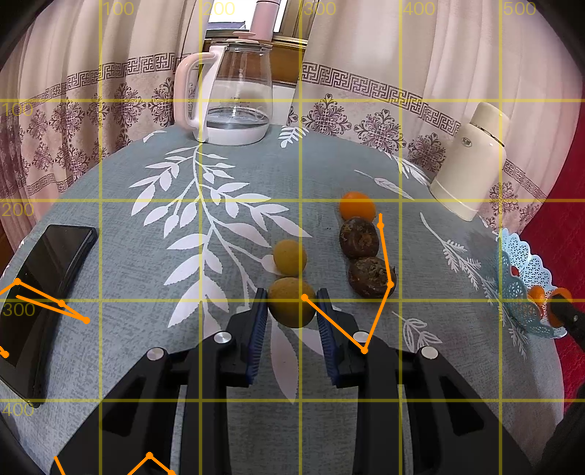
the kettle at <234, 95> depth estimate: 32 cm
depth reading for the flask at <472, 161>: 30 cm
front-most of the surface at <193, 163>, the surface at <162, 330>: the surface at <162, 330>
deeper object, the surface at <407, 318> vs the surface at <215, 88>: the surface at <215, 88>
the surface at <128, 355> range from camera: 9 cm
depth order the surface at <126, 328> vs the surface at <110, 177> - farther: the surface at <110, 177>
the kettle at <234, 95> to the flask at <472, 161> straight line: 45 cm
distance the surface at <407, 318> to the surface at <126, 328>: 21 cm
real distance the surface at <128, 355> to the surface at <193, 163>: 25 cm
